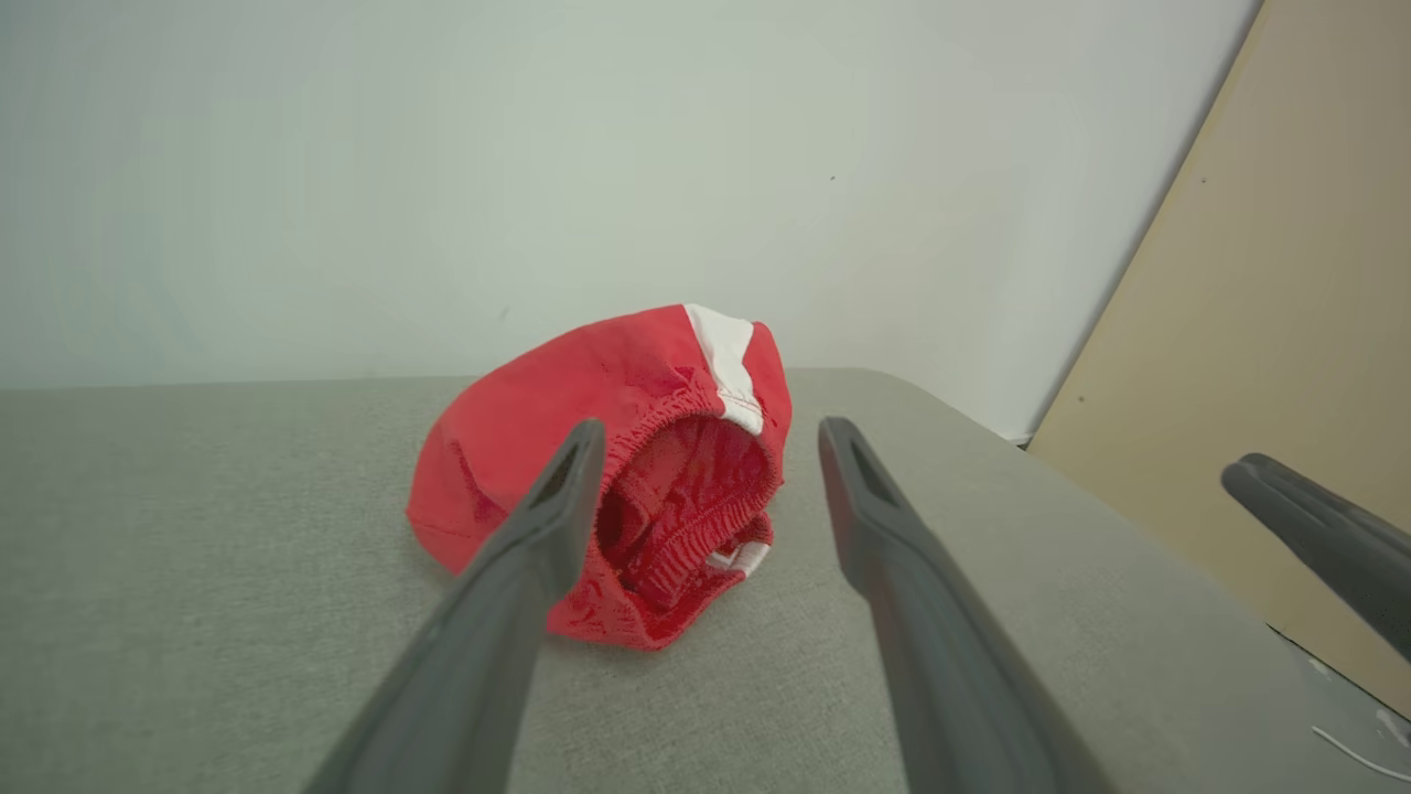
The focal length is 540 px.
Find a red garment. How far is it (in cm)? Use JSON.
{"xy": [668, 371], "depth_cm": 21.7}
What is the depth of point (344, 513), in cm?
25.3
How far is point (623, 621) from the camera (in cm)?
20.2
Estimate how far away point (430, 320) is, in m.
0.537
